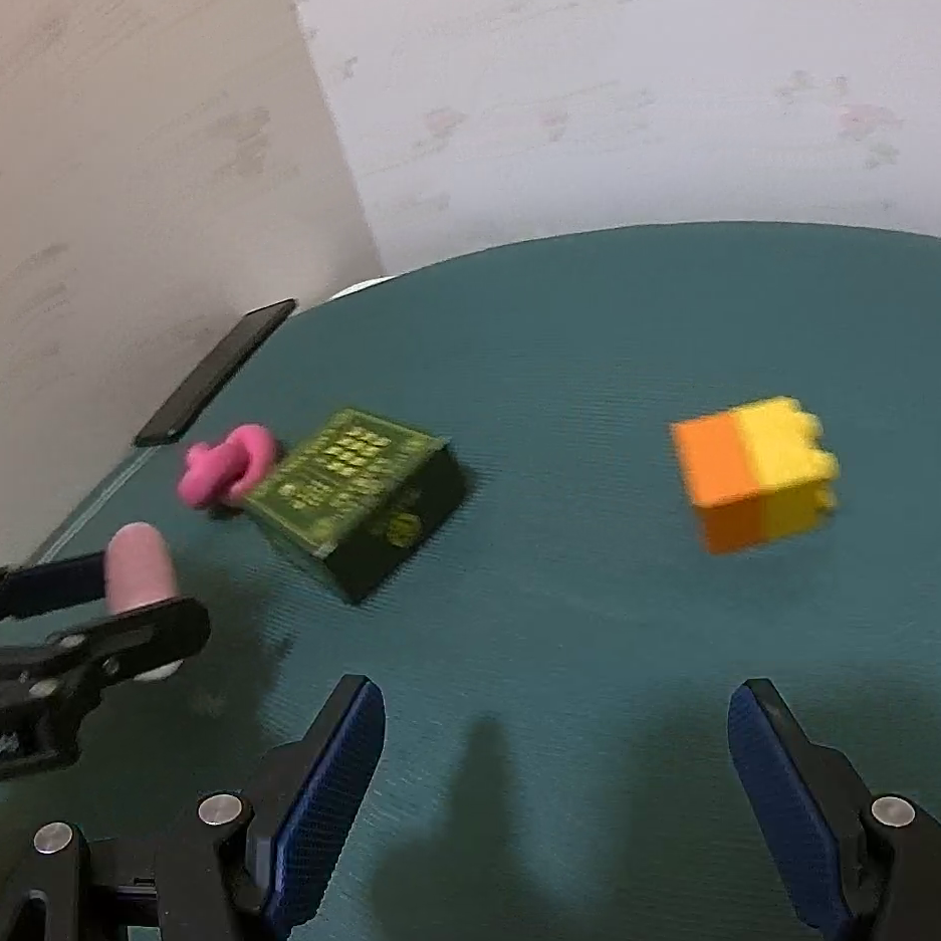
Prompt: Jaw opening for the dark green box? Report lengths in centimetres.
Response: 6.4 cm

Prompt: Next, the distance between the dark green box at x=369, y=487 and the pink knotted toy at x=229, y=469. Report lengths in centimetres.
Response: 10.8 cm

